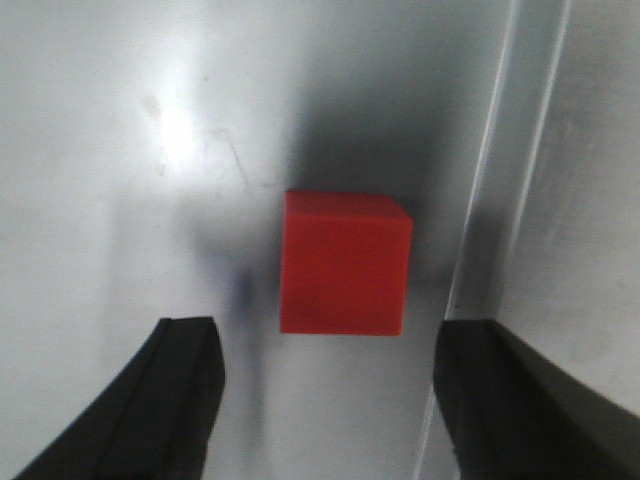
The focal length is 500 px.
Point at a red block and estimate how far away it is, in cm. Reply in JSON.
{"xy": [347, 240], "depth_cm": 13.1}
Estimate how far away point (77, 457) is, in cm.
7.5
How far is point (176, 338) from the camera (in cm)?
11.1
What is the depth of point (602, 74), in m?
0.151
